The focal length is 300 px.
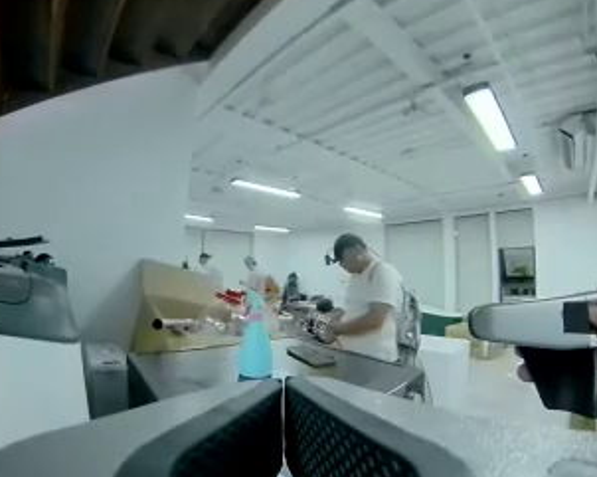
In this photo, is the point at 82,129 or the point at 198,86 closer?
the point at 82,129

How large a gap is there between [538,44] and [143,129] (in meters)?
2.748

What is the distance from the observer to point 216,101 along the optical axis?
217.2 cm

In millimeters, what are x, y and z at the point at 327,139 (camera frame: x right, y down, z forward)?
(341, -1159, 3372)

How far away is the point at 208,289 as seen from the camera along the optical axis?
1829 mm

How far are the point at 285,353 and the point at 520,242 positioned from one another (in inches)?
235.63

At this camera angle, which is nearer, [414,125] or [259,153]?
[414,125]

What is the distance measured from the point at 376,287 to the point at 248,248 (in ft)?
14.923

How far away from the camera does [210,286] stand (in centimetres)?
187.3

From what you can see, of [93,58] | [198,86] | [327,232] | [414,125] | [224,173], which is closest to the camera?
[93,58]

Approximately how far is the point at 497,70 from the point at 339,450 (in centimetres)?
246.6

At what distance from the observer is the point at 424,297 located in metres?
5.696

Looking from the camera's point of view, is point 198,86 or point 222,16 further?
point 198,86

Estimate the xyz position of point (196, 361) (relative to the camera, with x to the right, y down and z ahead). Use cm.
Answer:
(-26.8, 33.0, 74.1)

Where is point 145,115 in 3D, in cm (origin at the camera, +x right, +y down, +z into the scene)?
(-94.6, -75.6, 162.3)

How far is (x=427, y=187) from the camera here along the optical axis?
15.633ft

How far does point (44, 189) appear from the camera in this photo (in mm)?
1211

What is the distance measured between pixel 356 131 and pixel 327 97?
72.4 centimetres

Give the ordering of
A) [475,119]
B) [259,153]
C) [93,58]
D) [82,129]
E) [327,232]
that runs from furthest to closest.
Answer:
[327,232]
[259,153]
[475,119]
[82,129]
[93,58]

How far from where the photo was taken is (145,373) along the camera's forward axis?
0.603m

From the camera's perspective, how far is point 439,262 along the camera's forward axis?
18.556 feet

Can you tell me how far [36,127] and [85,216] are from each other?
1.785ft

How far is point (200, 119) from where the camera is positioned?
251.7cm
